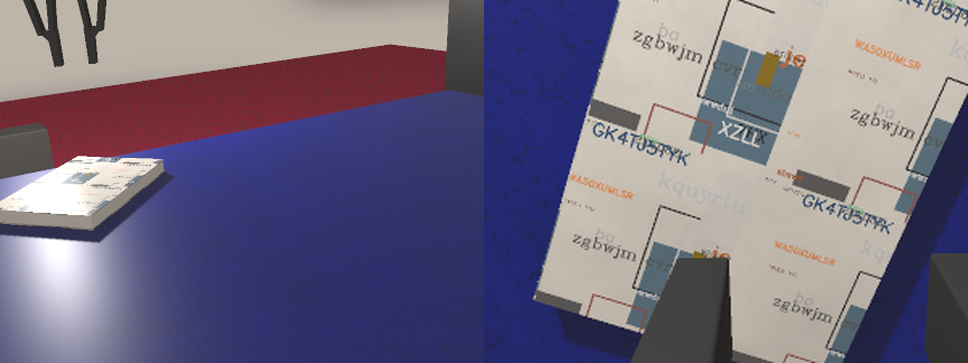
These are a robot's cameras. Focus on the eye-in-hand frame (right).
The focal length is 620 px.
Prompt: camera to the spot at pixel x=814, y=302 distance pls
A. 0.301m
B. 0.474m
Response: A

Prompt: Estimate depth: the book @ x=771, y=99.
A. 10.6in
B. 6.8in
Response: A

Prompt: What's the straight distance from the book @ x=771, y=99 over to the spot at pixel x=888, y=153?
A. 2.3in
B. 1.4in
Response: A

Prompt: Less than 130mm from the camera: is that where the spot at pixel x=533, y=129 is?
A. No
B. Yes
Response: A

